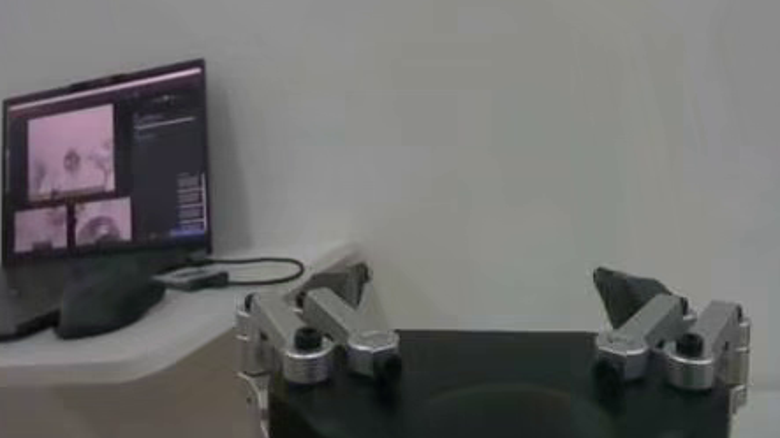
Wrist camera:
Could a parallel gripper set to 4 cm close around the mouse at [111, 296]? no
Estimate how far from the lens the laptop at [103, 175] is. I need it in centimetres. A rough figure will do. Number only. 75
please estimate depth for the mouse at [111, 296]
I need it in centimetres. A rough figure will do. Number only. 47
